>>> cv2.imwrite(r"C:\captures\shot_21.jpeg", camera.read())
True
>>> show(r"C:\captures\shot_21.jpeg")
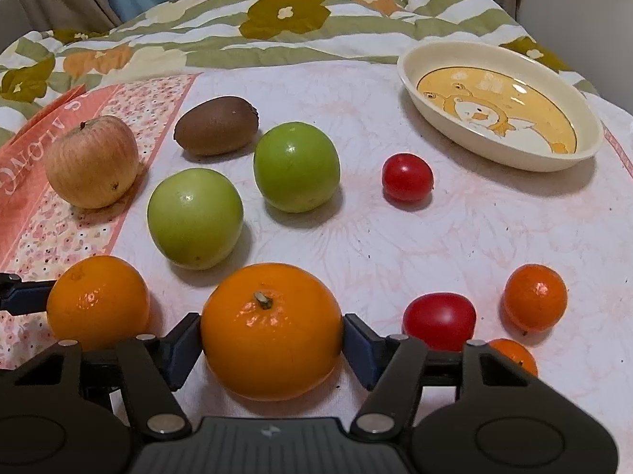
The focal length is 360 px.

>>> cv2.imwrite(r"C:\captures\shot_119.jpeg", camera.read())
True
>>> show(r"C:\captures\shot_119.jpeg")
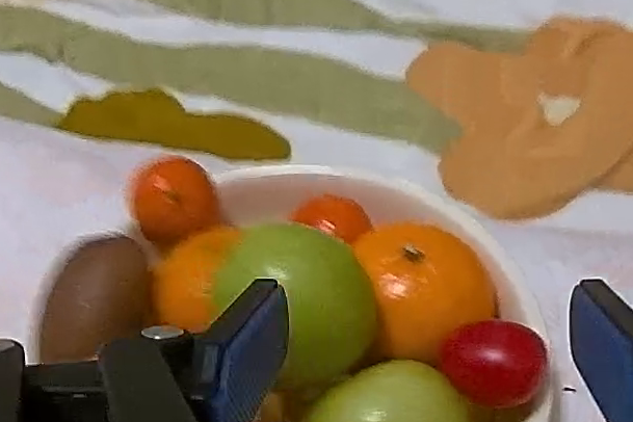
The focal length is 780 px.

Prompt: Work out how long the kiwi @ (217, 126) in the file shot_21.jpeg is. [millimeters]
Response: Somewhere around 67 millimetres.

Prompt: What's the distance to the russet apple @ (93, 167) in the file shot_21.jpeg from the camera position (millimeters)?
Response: Roughly 218 millimetres.

